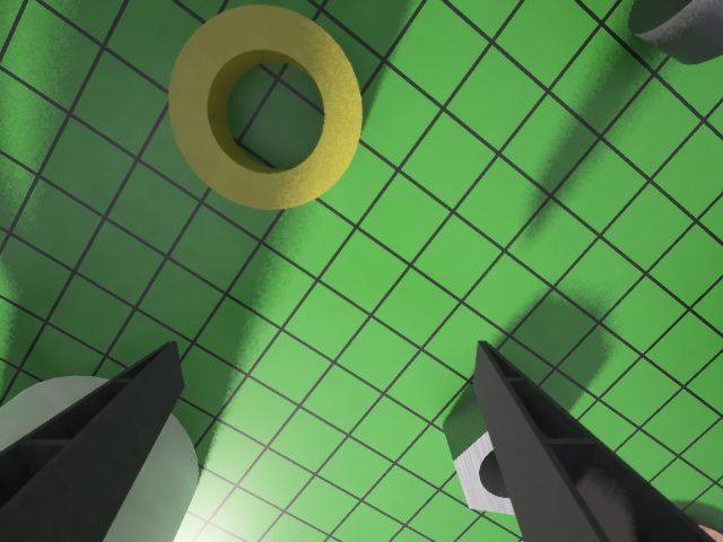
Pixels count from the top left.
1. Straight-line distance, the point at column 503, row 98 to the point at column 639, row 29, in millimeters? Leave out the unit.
38
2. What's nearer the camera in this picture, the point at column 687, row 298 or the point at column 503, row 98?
point at column 503, row 98
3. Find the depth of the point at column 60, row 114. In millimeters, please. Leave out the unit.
134
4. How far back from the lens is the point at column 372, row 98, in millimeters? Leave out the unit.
134
